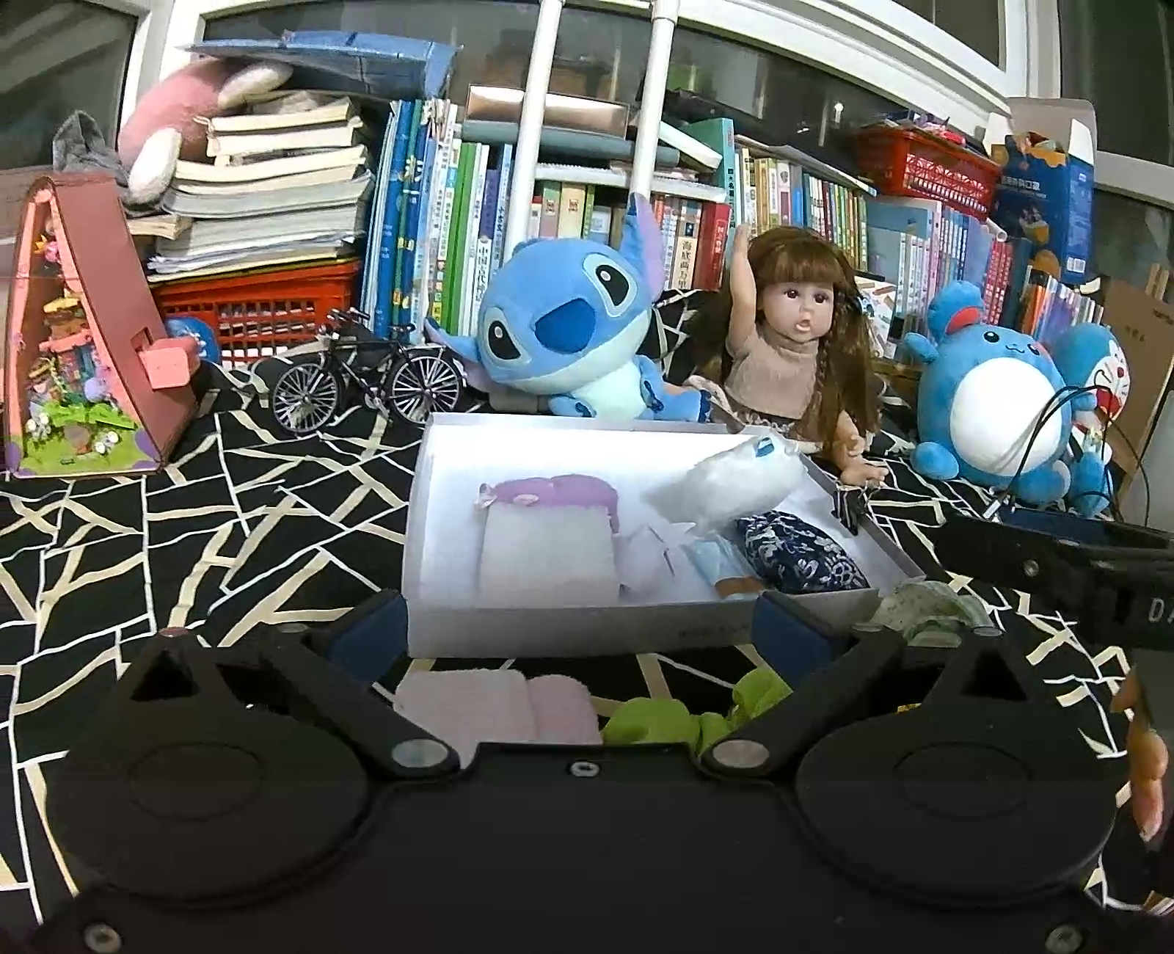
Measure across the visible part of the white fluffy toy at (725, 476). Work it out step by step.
Physical span ≈ 4.2 cm
Edge pixels: (715, 454), (743, 516)
Span in pixels = √((743 - 715)² + (516 - 454)²) = 68 px
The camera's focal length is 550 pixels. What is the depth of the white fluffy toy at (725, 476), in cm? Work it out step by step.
Distance = focal length · physical span / span in pixels = 550 · 4.2 / 68 = 34.0 cm
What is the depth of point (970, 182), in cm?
56.2
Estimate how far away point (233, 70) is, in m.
0.342
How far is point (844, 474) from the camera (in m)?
0.490
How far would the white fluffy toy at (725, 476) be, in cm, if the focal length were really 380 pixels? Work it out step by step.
Distance = focal length · physical span / span in pixels = 380 · 4.2 / 68 = 23.5 cm
